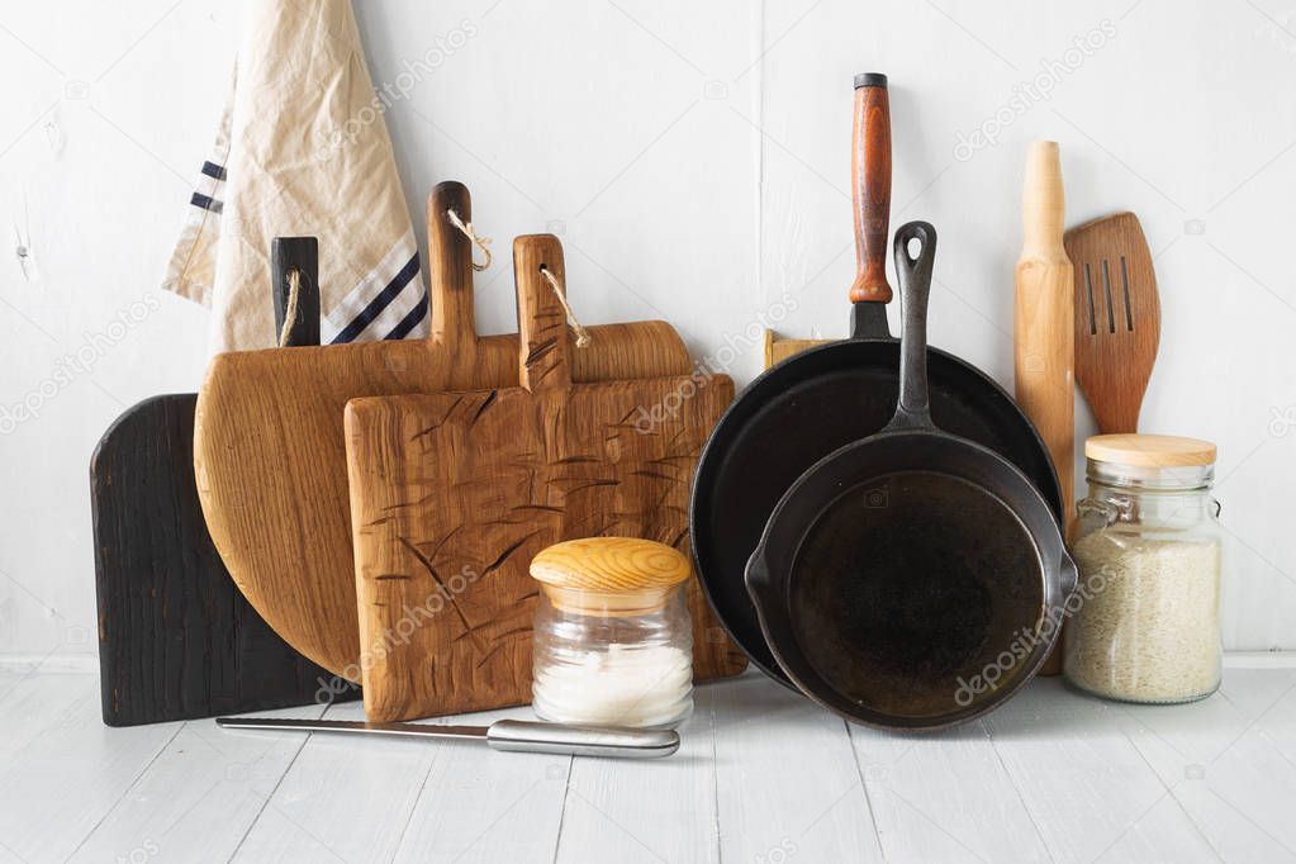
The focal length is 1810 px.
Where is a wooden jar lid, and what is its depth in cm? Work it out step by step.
Pixel: (609, 575)
Endpoints: (531, 575), (691, 574)
Apparent span = sqrt((691 - 531)^2 + (575 - 574)^2) = 160 px
True span ≈ 10.9 cm
Distance from the camera = focal length * true span / apparent span = 1810 * 10.9 / 160 = 123.3 cm
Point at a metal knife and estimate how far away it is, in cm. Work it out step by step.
Pixel: (501, 734)
Endpoints: (217, 722), (675, 745)
Apparent span = sqrt((675 - 217)^2 + (745 - 722)^2) = 459 px
True span ≈ 31.1 cm
Distance from the camera = focal length * true span / apparent span = 1810 * 31.1 / 459 = 122.6 cm
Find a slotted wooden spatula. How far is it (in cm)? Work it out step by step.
Pixel: (1114, 319)
Endpoints: (1111, 218), (1119, 430)
Apparent span = sqrt((1119 - 1111)^2 + (430 - 218)^2) = 212 px
True span ≈ 16.1 cm
Distance from the camera = focal length * true span / apparent span = 1810 * 16.1 / 212 = 137.5 cm
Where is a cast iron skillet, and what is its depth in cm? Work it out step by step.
Pixel: (835, 406)
Endpoints: (726, 628), (882, 79)
Apparent span = sqrt((882 - 726)^2 + (628 - 79)^2) = 571 px
True span ≈ 42.0 cm
Distance from the camera = focal length * true span / apparent span = 1810 * 42.0 / 571 = 133.1 cm
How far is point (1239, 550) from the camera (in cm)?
140.8
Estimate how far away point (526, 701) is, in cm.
132.0
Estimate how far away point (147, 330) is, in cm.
138.4
